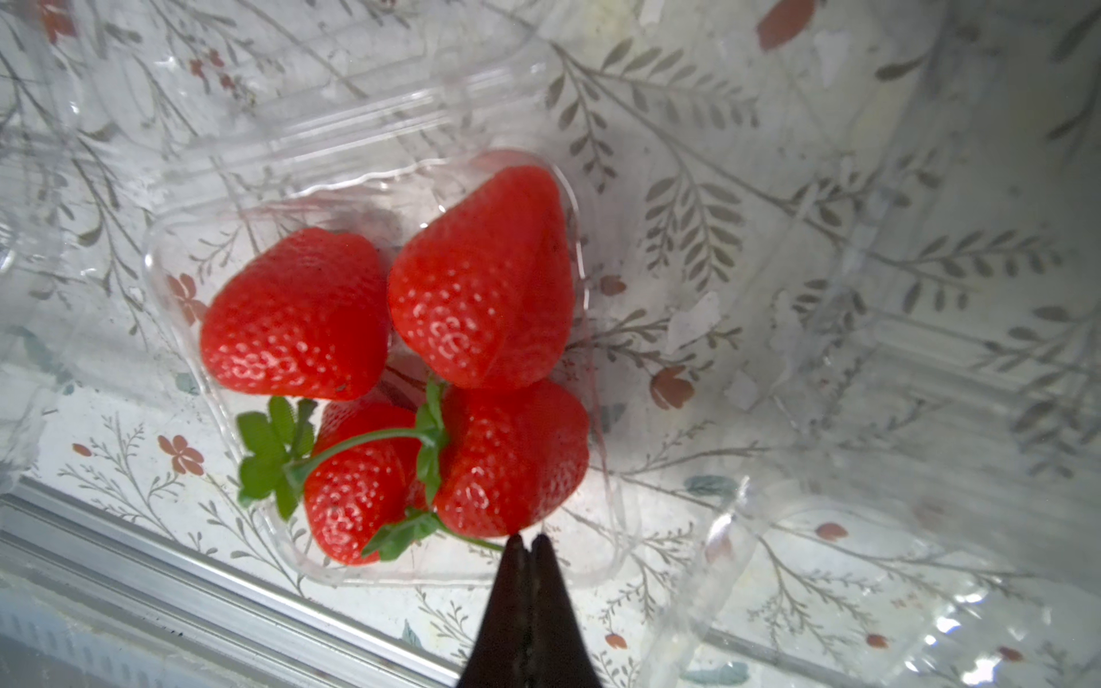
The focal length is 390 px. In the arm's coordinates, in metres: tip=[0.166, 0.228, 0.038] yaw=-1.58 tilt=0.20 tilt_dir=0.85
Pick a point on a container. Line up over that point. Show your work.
Container: at (166, 238)
Where the gripper would land: (551, 471)
Offset right in the image ≈ -0.118 m
Offset up in the image ≈ 0.067 m
Image right, in the arm's axes = (cos(yaw), sin(yaw)) = (cos(-1.58), sin(-1.58)) = (-0.009, -1.000)
Image up, in the arm's axes = (-sin(yaw), cos(yaw)) = (1.000, -0.009)
Move = offset right · image right + offset up · image up = -0.118 · (-0.009, -1.000) + 0.067 · (1.000, -0.009) = (0.068, 0.117) m
New position = tip + move = (0.166, 0.228) + (0.068, 0.117) = (0.234, 0.345) m
Distance to move = √(0.068² + 0.117²) = 0.135 m
Already lined up (within 0.02 m)? 0.135 ≥ 0.02, so no
